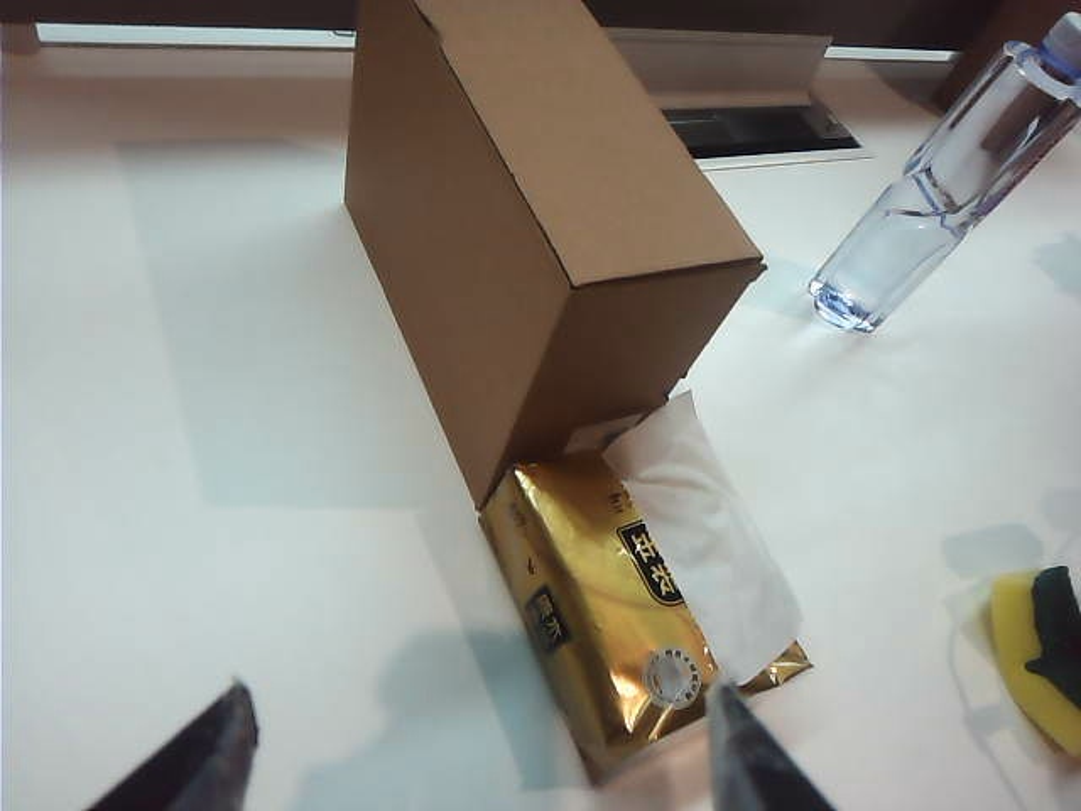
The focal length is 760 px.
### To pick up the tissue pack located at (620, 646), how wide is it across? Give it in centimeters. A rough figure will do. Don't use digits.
Seven centimetres.

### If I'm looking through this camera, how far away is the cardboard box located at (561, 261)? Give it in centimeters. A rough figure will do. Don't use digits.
Twenty-seven centimetres.

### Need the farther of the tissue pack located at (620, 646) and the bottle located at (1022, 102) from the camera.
The bottle.

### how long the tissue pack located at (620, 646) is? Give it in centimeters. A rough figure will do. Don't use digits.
Thirteen centimetres.

